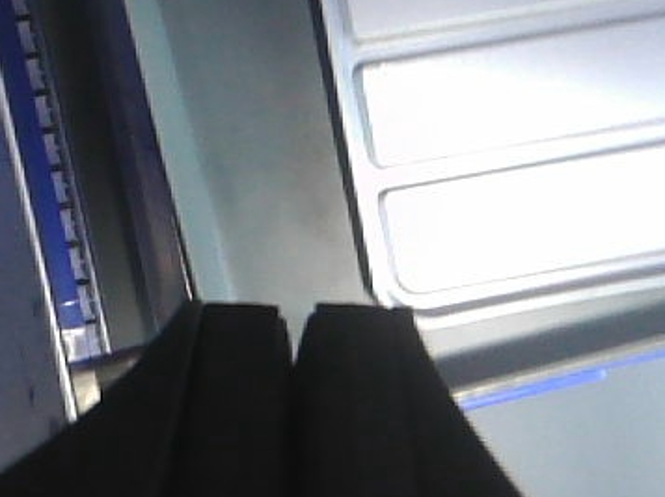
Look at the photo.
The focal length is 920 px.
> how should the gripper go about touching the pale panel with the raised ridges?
approach it slowly and press lightly so the jaws don't scrape or dent it.
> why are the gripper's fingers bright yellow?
they're actually black
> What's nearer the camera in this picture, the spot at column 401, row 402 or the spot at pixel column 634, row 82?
the spot at column 401, row 402
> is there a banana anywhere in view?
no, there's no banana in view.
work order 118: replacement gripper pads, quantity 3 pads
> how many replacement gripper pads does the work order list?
the work order lists 3 pads.
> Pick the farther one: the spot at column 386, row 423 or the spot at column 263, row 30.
the spot at column 263, row 30
